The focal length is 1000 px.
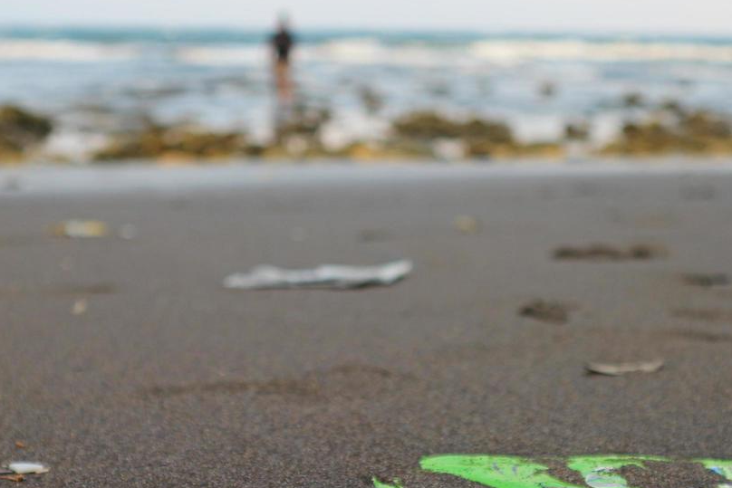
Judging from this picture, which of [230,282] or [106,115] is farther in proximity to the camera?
[106,115]

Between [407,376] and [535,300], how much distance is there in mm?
1104

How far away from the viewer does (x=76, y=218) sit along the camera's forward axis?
5863mm

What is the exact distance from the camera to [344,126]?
12.6 m

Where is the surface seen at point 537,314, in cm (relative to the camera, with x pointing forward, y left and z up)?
(355, -61, -25)

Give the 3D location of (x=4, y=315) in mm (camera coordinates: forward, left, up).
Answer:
(3525, 1288, -255)

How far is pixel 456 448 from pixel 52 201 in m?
4.95

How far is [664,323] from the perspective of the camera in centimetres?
340

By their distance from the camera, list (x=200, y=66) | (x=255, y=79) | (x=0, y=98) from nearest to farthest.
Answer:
(x=0, y=98)
(x=255, y=79)
(x=200, y=66)

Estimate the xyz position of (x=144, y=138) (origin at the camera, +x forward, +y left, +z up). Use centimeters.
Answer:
(1034, 229, 109)

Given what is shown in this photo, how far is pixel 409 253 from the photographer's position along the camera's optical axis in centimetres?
482

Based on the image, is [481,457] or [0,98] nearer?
[481,457]

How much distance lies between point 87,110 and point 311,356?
1149 centimetres

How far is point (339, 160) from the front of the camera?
967 cm

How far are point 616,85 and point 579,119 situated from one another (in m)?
8.50

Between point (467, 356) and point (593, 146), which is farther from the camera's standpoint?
point (593, 146)

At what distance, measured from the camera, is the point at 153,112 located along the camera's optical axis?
13.8 metres

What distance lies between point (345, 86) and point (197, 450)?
17643mm

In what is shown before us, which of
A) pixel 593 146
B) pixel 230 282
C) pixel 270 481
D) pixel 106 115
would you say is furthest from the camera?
pixel 106 115

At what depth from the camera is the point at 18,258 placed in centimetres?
460

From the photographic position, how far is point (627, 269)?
14.4ft

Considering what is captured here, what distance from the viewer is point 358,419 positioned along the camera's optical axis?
244 cm

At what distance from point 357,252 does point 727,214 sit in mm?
2554
